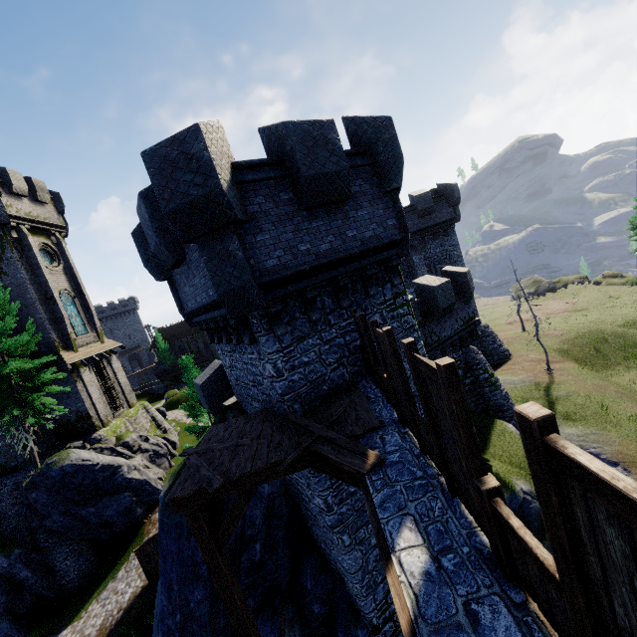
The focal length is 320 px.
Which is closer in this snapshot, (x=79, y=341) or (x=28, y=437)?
(x=28, y=437)

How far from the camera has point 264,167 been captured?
710 centimetres

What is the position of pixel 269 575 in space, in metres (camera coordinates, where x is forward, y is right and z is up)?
(8.82, -1.36, -7.13)

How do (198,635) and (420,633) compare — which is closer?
(420,633)

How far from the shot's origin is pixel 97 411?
24828 millimetres

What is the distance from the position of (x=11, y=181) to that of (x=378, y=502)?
32.3 metres

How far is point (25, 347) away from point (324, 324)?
21.5 meters

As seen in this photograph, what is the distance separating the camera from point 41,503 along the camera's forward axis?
1892 centimetres

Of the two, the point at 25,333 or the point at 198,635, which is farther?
the point at 25,333

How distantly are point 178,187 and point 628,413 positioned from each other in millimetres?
23770

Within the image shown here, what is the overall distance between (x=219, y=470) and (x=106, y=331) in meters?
81.5

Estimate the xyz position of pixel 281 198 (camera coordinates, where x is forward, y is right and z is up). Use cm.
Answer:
(718, -84, 271)

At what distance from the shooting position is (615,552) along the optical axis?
56.5 inches

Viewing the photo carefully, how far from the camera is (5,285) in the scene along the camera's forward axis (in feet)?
74.9

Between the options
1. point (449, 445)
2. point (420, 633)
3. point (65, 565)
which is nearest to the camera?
point (420, 633)

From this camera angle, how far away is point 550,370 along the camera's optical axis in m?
23.2

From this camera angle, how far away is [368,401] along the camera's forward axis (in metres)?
7.30

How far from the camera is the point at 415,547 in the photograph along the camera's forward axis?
3.44m

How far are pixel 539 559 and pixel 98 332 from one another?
33137mm

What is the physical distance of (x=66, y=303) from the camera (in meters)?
25.9

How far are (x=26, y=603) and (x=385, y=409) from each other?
27.5m

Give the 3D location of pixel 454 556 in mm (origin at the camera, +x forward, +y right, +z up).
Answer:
(3205, 1367, -2399)

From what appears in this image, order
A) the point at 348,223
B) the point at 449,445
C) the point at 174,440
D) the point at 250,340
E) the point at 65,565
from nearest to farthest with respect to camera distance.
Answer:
1. the point at 449,445
2. the point at 250,340
3. the point at 348,223
4. the point at 65,565
5. the point at 174,440
